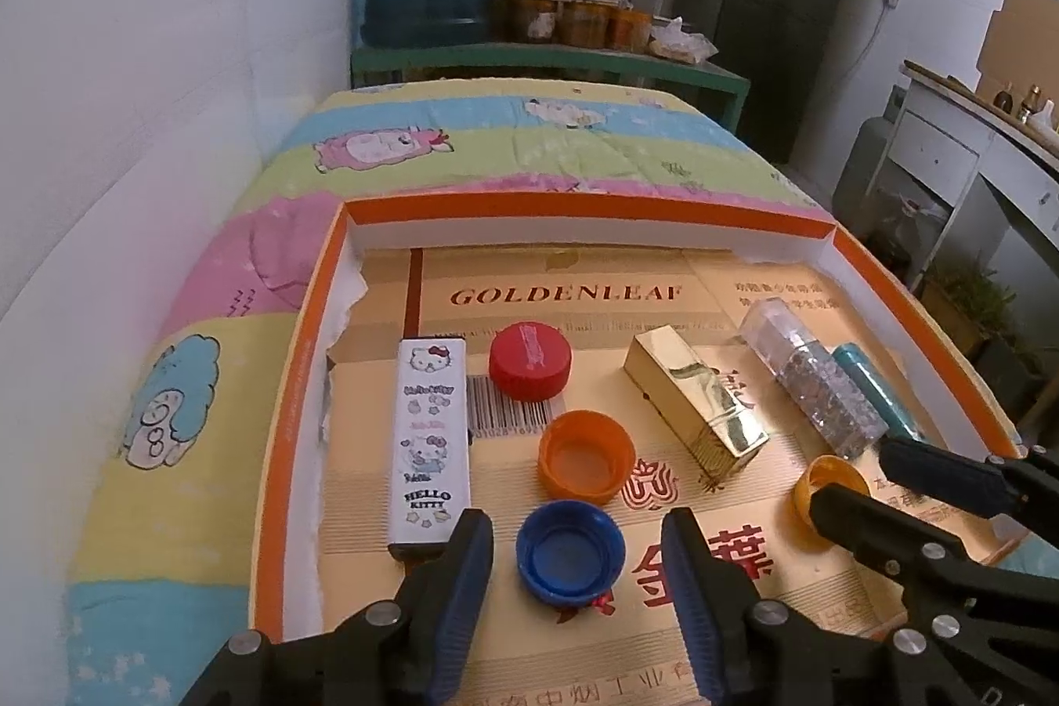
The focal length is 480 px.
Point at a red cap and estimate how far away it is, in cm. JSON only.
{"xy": [529, 359], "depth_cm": 16.8}
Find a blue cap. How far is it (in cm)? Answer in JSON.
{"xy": [569, 551], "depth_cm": 13.4}
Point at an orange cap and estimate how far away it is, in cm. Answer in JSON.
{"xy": [586, 457], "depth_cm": 15.6}
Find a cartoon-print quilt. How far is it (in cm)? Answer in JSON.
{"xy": [193, 413], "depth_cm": 14.8}
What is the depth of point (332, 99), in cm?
46.0
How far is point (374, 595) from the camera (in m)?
0.121
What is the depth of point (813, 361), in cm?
18.6
